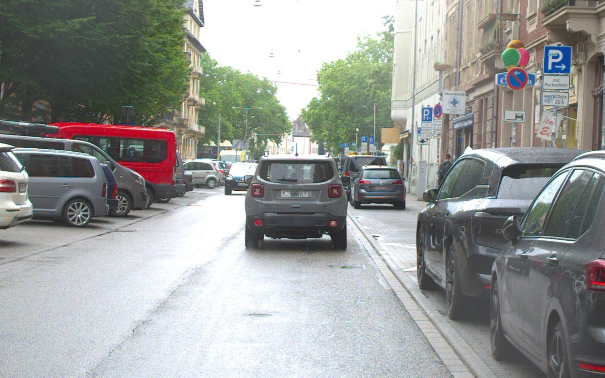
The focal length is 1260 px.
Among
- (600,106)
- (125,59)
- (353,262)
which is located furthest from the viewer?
(125,59)

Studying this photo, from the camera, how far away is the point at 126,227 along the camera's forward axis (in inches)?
1107

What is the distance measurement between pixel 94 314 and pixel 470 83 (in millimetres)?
34798

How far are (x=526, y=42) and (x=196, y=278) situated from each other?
15.6m

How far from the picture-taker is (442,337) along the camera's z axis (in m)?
11.2

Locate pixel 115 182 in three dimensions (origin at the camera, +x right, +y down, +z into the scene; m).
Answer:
(-4.13, -0.14, 27.94)

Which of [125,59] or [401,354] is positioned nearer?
[401,354]

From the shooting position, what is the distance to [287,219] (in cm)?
2117

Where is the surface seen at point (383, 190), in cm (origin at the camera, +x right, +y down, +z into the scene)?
(270, 7, 4172)

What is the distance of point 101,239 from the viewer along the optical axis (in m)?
23.6

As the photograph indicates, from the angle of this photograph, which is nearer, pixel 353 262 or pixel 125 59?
pixel 353 262

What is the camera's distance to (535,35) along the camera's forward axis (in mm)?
32516

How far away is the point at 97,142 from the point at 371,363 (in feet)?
78.4

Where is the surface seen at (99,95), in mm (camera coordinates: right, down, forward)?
(-7204, -3293, 44947)

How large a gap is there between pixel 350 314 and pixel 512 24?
24.2 m

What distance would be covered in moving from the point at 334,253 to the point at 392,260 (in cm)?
128

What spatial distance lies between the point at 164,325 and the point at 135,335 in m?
0.55

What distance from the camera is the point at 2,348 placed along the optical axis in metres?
10.2

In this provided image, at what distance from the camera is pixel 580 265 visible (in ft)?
22.6

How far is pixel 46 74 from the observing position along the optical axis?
4367 centimetres

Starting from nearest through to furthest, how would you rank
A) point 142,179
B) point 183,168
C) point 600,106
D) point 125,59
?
1. point 600,106
2. point 142,179
3. point 183,168
4. point 125,59

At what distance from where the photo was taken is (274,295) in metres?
14.4

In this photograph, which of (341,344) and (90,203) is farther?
(90,203)
